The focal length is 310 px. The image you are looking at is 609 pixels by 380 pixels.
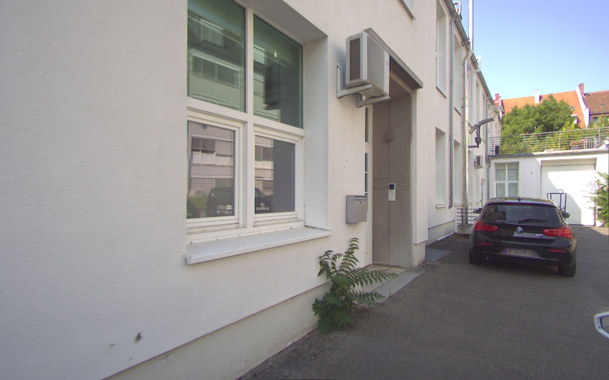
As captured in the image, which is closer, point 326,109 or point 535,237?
point 326,109

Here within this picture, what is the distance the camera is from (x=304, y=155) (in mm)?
3643

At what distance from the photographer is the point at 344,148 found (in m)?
3.80

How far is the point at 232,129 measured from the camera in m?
2.86

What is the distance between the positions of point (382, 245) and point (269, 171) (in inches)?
132

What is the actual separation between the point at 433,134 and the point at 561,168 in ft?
42.8

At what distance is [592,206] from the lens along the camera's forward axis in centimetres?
1690

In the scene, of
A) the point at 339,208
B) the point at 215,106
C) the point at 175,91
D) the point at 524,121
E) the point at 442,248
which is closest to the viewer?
the point at 175,91

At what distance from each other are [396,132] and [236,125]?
412 cm

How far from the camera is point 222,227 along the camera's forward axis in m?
2.77

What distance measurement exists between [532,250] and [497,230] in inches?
24.8

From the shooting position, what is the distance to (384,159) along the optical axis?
6.35 meters

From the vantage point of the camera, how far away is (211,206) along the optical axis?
2686mm

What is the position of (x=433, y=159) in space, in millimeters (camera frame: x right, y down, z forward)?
(4415, -1097, 10923)

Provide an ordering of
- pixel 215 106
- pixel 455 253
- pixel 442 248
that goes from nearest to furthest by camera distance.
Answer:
pixel 215 106 < pixel 455 253 < pixel 442 248

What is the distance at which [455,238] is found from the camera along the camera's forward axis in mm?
10015

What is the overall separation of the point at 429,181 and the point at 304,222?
6.83 meters

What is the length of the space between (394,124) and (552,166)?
18.0 m

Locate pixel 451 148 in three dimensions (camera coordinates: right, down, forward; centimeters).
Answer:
(607, -179, 1315)

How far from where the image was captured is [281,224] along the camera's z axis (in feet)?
11.0

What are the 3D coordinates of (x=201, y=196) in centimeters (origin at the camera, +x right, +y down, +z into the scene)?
(-88, 4, 263)

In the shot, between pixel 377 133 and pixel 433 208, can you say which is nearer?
pixel 377 133
